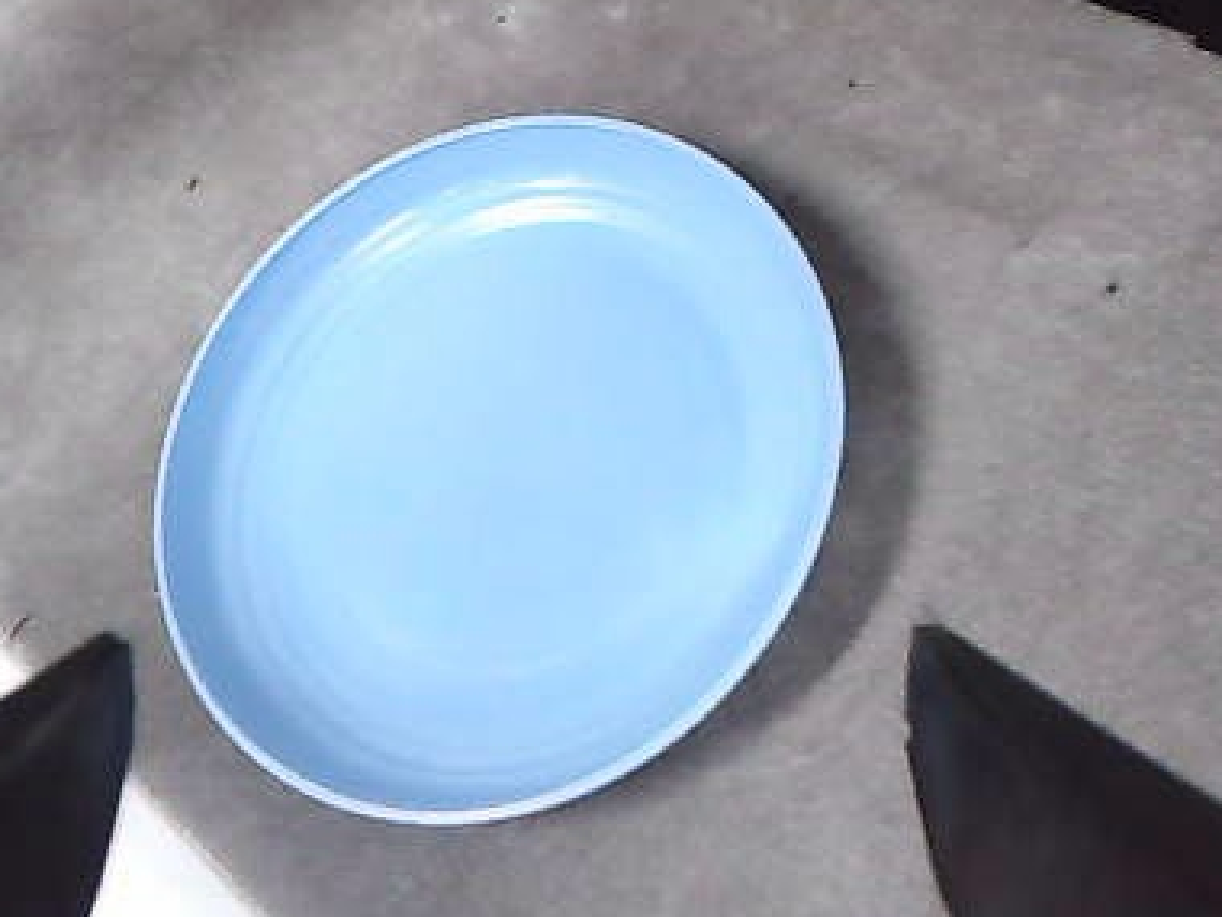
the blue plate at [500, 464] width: 0.20m.
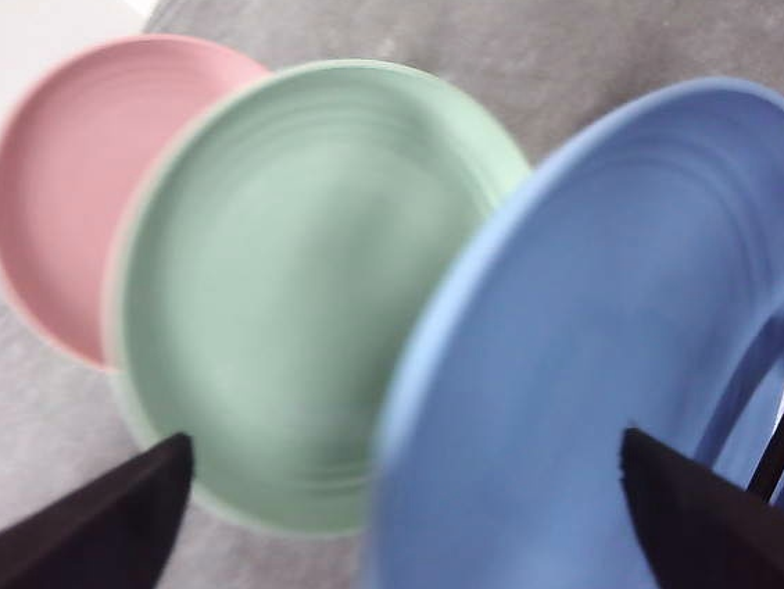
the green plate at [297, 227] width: 0.13m.
